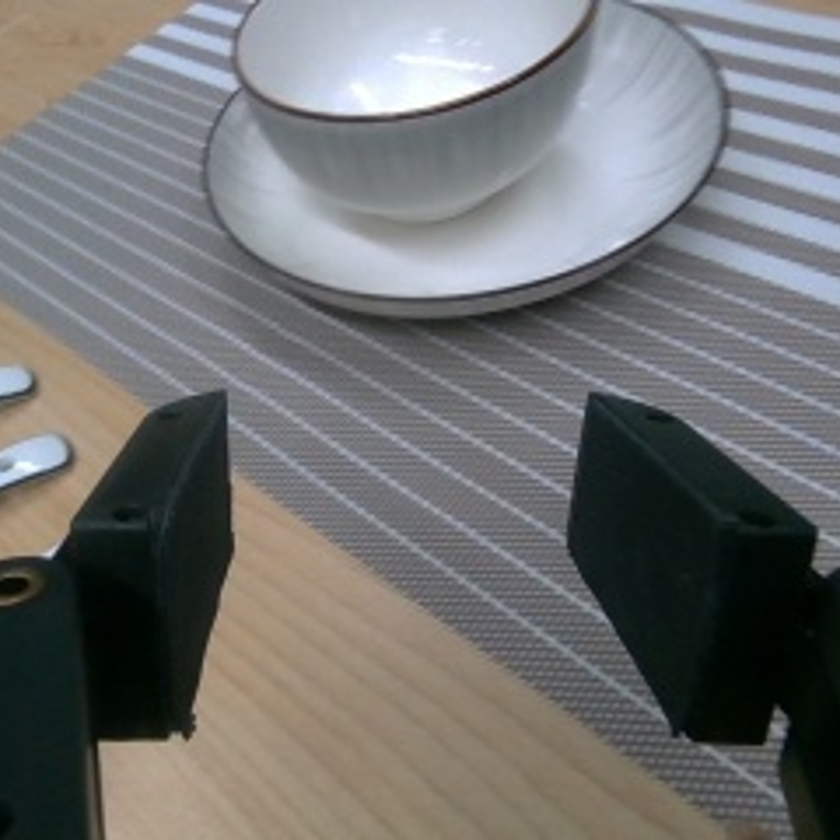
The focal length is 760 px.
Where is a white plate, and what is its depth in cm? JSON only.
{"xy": [474, 264], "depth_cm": 26.3}
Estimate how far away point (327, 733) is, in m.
0.19
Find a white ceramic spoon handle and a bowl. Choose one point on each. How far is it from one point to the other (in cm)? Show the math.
White ceramic spoon handle: at (1, 383), depth ≈ 27.4 cm
Bowl: at (383, 117), depth ≈ 20.9 cm
Offset across the image ≈ 15.0 cm
Depth offset = 27.4 - 20.9 = 6.5 cm
Total distance = √(offset across the image² + depth offset²) = √(15.0² + 6.5²) = 16.3 cm
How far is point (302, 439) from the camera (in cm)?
24.2
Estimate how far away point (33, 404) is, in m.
0.28
